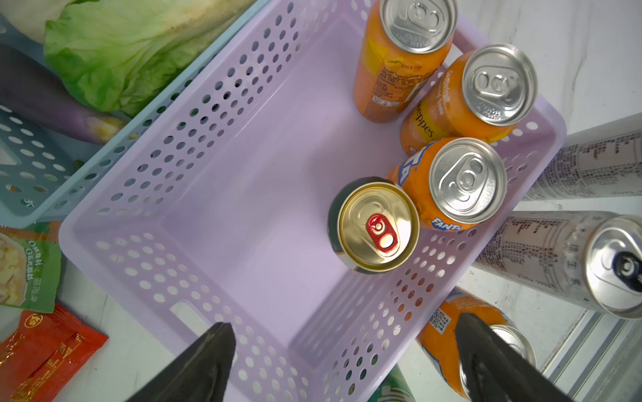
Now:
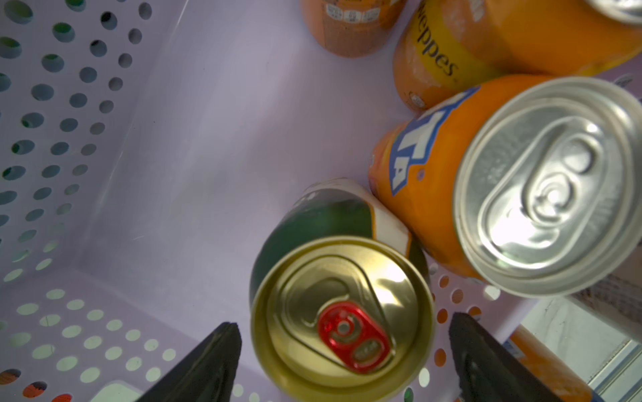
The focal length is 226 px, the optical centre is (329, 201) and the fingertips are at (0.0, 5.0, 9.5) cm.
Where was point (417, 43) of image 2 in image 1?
[415, 120]
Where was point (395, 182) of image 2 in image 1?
[402, 179]
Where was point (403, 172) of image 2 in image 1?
[407, 172]
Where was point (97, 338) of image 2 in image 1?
[174, 271]
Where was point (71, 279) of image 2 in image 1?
[157, 230]
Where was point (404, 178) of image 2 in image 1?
[407, 174]
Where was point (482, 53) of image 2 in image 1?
[445, 128]
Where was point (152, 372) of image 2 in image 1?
[206, 305]
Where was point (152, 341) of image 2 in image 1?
[205, 286]
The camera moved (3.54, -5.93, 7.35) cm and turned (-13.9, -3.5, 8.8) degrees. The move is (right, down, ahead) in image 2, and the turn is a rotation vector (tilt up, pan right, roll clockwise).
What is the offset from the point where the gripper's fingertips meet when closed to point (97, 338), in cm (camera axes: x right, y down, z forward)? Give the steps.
Same point in image 1: (174, 271)
Lens distortion: small
Without the rotation = (174, 271) rotated by (13.9, 3.5, -8.8) degrees = (208, 232)
Disparity in x = 208 - 97 = 111 px
Pixels from centre = 208 - 329 = -121 px
Depth = (focal length · move right - pixels from centre · move ahead) / disparity = (226 · 3.54 - (-121) · 7.35) / 111 = (800.04 - (-889.35)) / 111 = 1689.39 / 111 = 15.2 cm
Right of the camera ≈ -15.7 cm
Down from the camera ≈ 8.6 cm
From the fingertips = (right, down, depth) - fingertips = (-15.7, 8.6, 15.2) - (0.0, 5.0, 9.5) = (-15.7, 3.6, 5.7) cm
Between the fingers? no
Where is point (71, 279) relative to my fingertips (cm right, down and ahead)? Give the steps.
Same point in image 1: (157, 230)
Lens distortion: small
Without the rotation = (157, 230) rotated by (13.9, 3.5, -8.8) degrees = (182, 199)
Disparity in x = 182 - 71 = 111 px
Pixels from centre = 182 - 329 = -147 px
Depth = (focal length · move right - pixels from centre · move ahead) / disparity = (226 · 3.54 - (-147) · 7.35) / 111 = (800.04 - (-1080.45)) / 111 = 1880.49 / 111 = 16.9 cm
Right of the camera ≈ -19.4 cm
Down from the camera ≈ 5.5 cm
From the fingertips = (right, down, depth) - fingertips = (-19.4, 5.5, 16.9) - (0.0, 5.0, 9.5) = (-19.4, 0.5, 7.4) cm
Between the fingers? no
